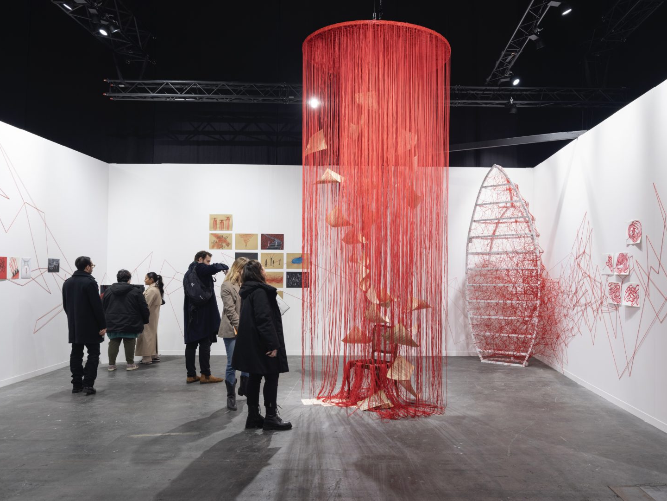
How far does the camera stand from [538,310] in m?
5.88

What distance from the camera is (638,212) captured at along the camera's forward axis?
4.06m

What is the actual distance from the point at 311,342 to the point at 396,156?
1.54 m

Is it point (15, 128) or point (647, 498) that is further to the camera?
point (15, 128)

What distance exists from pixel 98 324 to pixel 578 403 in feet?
14.2

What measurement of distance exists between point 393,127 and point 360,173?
42cm

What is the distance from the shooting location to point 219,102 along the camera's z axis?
7.35 metres

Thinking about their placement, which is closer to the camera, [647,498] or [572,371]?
[647,498]

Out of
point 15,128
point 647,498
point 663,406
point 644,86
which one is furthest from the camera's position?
point 644,86

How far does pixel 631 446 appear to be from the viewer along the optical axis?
3285 mm

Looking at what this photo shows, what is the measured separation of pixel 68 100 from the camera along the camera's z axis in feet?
21.6

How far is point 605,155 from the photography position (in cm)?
466

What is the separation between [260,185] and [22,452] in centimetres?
443

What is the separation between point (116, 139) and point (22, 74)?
1.55 metres

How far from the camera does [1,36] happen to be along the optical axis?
5590 millimetres

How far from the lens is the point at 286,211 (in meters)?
6.80

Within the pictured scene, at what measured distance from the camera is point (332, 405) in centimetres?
413

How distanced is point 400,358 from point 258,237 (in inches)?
134

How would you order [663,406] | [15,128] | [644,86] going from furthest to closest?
1. [644,86]
2. [15,128]
3. [663,406]

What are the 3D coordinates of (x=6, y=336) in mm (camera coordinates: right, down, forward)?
(-3196, 835, 4757)

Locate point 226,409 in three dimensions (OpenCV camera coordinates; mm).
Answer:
(-876, 1298, 4005)

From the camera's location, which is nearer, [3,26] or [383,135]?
[383,135]

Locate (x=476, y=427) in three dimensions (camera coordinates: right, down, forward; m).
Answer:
(1.04, 1.28, 3.61)
